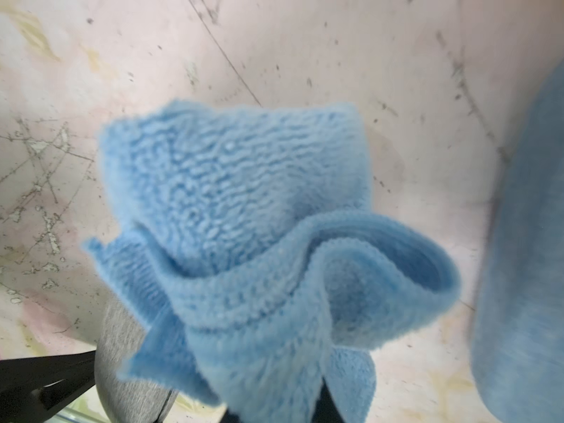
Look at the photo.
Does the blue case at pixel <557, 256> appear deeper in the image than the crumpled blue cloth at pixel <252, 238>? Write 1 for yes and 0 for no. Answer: 1
